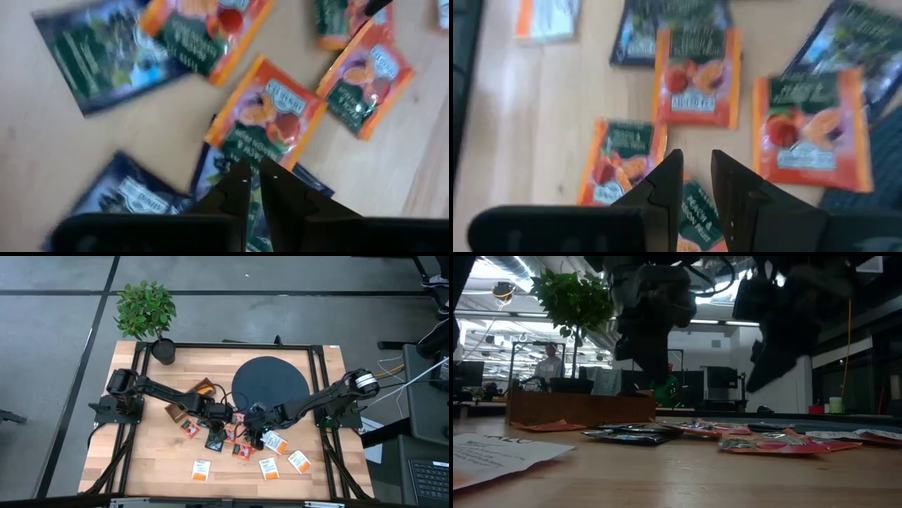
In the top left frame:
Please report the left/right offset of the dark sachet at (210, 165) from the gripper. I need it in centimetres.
Left by 2.2 cm
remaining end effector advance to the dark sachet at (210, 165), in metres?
Around 0.046 m
